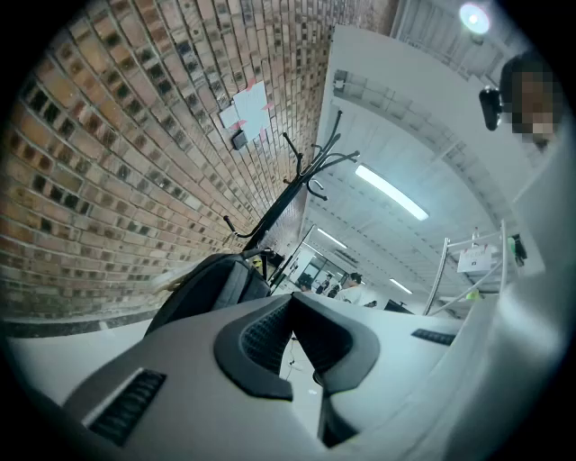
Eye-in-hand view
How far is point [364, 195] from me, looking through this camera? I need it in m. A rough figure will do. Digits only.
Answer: 2.4
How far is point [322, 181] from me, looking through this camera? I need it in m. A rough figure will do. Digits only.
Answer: 2.8
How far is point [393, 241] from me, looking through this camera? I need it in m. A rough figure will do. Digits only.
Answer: 2.9
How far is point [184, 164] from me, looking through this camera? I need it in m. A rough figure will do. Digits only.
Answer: 0.5
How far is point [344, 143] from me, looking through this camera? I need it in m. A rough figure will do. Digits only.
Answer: 1.7
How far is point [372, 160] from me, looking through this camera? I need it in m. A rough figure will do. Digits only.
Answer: 1.7
